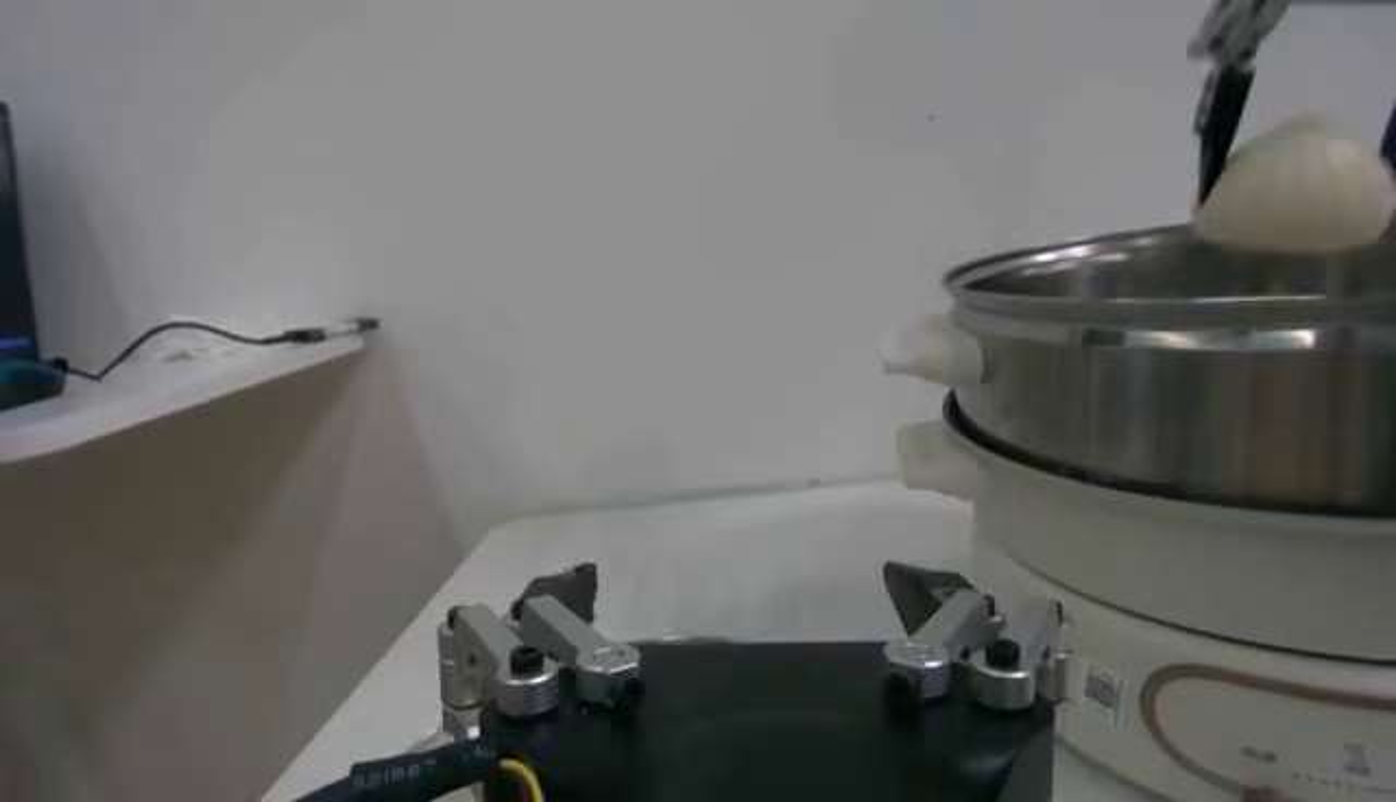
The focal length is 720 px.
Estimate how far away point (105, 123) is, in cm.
69.3
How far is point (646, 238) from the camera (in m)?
0.67
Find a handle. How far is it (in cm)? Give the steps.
Location: (928, 349)
Opposite edges: (880, 349), (980, 349)
Size in pixels = 980 - 880 = 100 px
True size ≈ 4.8 cm
Distance = focal length · true size / size in pixels = 720 · 4.8 / 100 = 34.6 cm
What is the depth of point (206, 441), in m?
0.77
